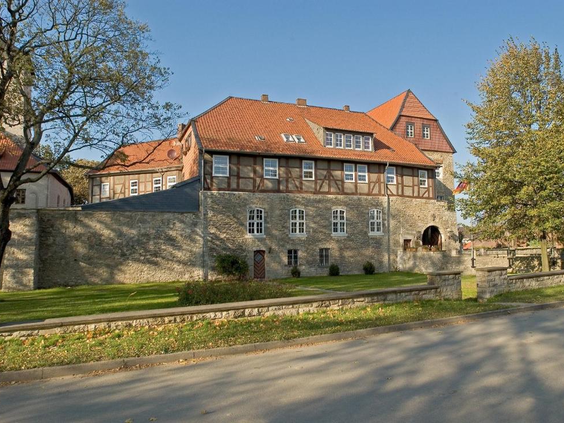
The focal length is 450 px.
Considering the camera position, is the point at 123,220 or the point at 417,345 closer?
the point at 417,345

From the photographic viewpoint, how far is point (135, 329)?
9.08m

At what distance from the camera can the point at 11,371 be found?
22.0 feet

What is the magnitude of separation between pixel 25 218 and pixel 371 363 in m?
20.2

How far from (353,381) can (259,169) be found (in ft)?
72.3

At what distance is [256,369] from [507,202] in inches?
799

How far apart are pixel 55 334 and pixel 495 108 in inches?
1026

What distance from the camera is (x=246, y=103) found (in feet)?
107

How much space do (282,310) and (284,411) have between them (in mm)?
5893

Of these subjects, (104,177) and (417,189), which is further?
(104,177)

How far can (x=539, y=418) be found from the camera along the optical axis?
187 inches

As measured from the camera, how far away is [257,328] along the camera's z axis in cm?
962

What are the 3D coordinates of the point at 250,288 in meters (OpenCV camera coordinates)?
(-0.89, 2.17, 12.51)

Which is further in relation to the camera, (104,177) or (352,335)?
(104,177)

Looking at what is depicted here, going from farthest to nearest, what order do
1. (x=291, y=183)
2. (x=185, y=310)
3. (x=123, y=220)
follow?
(x=291, y=183) > (x=123, y=220) > (x=185, y=310)

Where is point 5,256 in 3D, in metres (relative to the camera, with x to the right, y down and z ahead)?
(-13.20, 2.13, 21.17)

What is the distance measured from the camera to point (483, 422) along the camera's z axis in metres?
4.65

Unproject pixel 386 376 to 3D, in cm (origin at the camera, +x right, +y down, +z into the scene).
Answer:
(149, 236, 639)

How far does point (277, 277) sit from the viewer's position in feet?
90.2

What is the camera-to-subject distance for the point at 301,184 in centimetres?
2870

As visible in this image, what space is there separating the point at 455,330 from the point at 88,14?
55.1ft

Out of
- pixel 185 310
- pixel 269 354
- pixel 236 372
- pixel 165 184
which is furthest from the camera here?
pixel 165 184

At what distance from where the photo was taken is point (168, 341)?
8.49 metres
